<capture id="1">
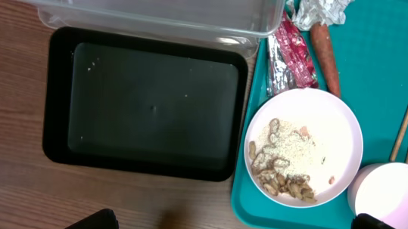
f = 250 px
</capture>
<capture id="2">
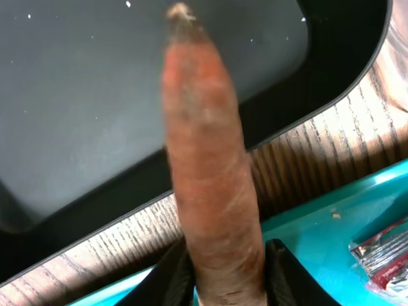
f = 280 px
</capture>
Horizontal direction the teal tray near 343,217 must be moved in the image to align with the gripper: left.
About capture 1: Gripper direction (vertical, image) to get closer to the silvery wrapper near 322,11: up.
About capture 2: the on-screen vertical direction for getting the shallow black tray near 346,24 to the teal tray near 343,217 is down
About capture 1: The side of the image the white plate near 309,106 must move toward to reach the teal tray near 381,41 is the right.
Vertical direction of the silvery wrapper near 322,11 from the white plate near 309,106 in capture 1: up
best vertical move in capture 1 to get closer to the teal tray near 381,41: up
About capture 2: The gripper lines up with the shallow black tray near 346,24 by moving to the right.
